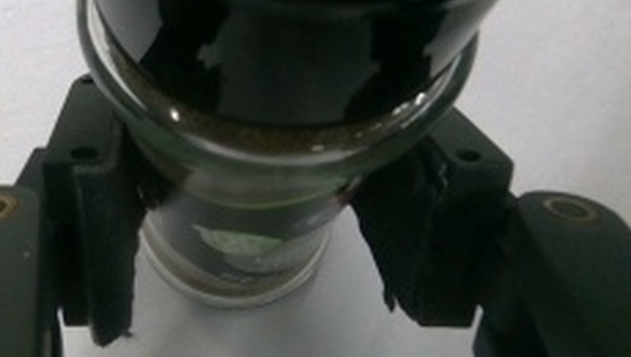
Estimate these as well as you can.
**Question:** Could you estimate how far the small jar at pixel x=251, y=215 is from the camera?
**Answer:** 68 millimetres

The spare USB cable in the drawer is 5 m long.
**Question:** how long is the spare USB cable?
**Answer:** The spare USB cable is 5 m long.

**Question:** Pixel x=152, y=278 is how far from pixel x=69, y=141?
**Answer:** 65 millimetres

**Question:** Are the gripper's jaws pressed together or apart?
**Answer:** They're apart, with a glass container between them.

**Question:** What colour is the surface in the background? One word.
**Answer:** White

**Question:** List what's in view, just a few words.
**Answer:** glass container with dark top, black gripper jaws, pale surface

